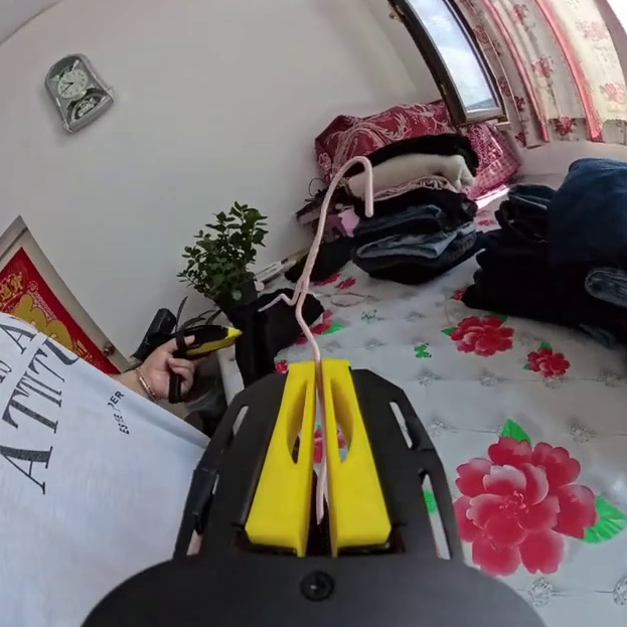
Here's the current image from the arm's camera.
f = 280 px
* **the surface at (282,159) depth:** 1.562 m
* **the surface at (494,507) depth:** 0.268 m
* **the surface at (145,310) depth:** 1.506 m
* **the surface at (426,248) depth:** 0.770 m
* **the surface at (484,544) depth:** 0.231 m
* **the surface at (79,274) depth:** 1.319 m
